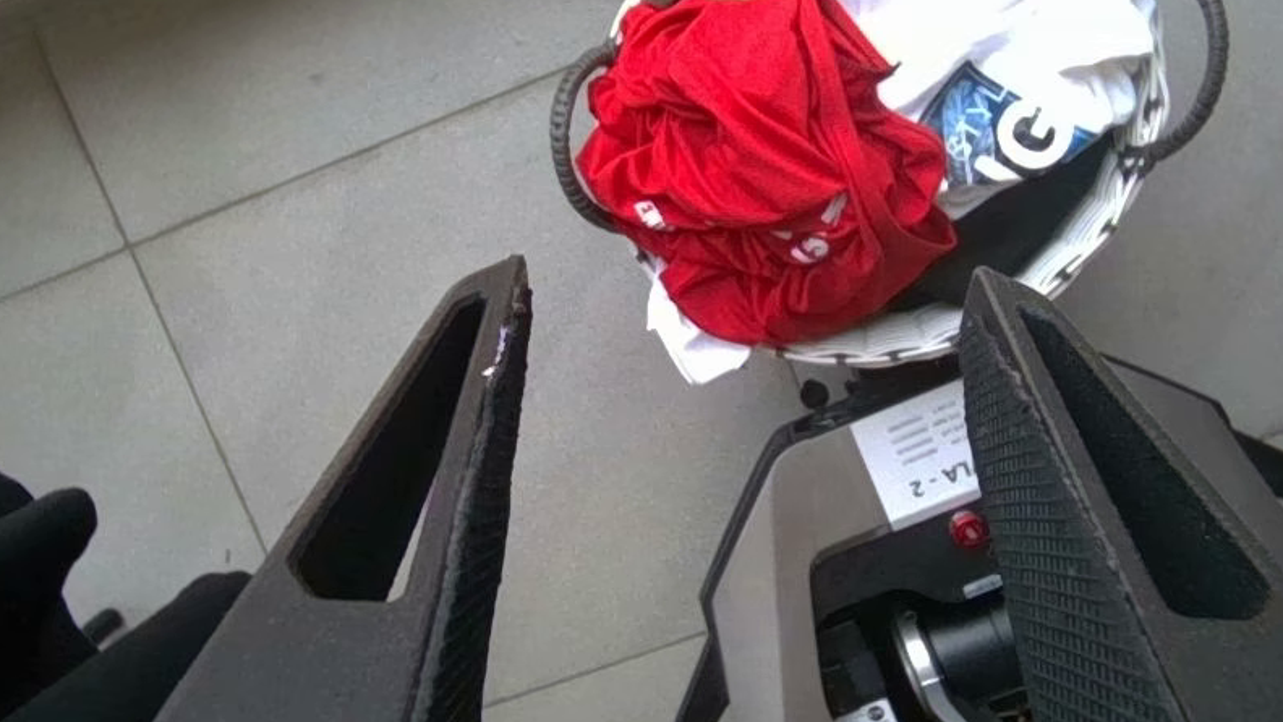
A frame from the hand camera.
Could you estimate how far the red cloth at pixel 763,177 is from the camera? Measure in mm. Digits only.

655

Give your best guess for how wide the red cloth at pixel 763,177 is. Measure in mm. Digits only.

203

